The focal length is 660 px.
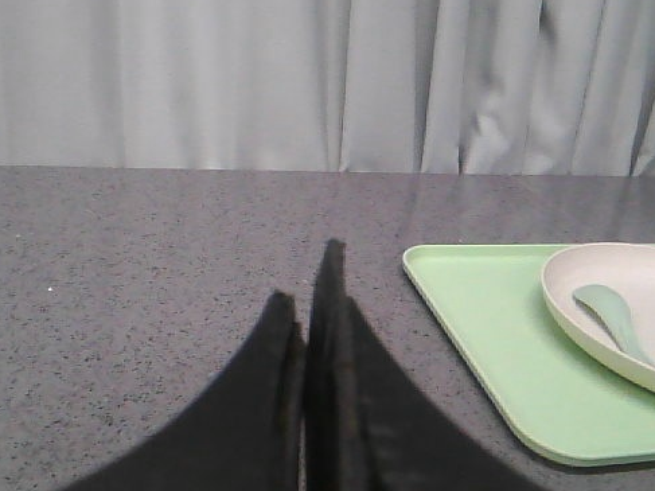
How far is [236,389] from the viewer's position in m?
0.09

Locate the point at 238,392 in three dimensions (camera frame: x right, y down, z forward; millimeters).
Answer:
(-11, 18, 85)

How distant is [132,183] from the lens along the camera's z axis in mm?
722

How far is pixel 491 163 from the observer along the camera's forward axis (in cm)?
87.1

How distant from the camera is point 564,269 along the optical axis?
57.6cm

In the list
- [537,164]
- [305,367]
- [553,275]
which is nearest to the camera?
[305,367]

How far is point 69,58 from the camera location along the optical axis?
0.69m

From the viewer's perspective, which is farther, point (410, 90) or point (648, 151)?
point (648, 151)

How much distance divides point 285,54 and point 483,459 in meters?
0.72

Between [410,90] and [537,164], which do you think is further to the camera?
[537,164]

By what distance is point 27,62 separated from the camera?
68.6cm

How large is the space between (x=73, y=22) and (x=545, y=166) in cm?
61.6

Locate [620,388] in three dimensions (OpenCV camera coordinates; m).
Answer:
(0.199, 0.096, 0.463)

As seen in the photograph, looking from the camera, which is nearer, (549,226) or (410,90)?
(549,226)

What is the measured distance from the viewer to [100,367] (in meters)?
0.43

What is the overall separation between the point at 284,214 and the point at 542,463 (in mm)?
372

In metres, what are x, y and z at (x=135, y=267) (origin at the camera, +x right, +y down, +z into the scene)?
(-0.160, 0.018, 0.552)

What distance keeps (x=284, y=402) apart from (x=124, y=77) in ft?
2.29

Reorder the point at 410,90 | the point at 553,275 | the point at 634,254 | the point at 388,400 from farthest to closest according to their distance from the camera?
the point at 410,90
the point at 634,254
the point at 553,275
the point at 388,400

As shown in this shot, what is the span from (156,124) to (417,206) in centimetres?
31.4

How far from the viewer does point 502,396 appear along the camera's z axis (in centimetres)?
43.9

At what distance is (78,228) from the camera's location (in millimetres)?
609

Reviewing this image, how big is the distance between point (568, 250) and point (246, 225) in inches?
11.80
